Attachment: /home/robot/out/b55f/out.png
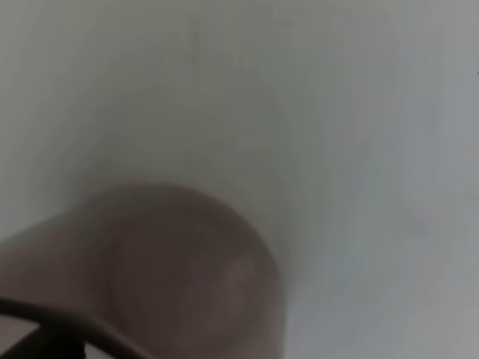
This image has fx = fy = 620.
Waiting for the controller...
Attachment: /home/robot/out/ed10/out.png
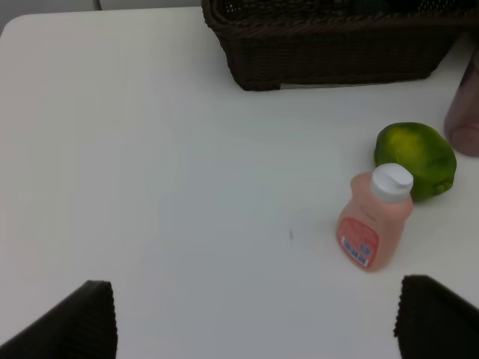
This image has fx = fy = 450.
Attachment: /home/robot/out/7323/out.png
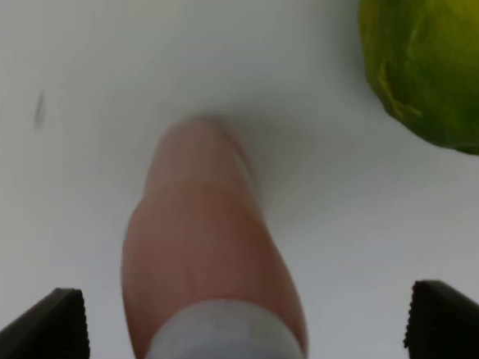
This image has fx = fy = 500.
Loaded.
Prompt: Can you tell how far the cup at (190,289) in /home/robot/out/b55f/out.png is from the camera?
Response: roughly 7 inches

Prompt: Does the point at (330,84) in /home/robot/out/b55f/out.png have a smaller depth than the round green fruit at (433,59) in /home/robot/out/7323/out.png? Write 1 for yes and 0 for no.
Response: 0

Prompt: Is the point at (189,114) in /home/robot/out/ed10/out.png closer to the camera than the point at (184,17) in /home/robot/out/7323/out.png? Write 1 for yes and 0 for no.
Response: 0

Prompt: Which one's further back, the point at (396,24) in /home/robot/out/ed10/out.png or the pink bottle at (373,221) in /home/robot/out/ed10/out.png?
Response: the point at (396,24) in /home/robot/out/ed10/out.png

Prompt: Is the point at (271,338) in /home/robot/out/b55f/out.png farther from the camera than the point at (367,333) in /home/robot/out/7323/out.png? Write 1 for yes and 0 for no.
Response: 0

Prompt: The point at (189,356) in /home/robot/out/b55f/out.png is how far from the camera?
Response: roughly 7 inches

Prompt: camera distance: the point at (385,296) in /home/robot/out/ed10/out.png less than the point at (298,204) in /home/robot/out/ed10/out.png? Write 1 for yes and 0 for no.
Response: 1

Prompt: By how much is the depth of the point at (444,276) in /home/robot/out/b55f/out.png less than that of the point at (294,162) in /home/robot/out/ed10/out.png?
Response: 12 inches

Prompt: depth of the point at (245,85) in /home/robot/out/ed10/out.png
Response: roughly 21 inches

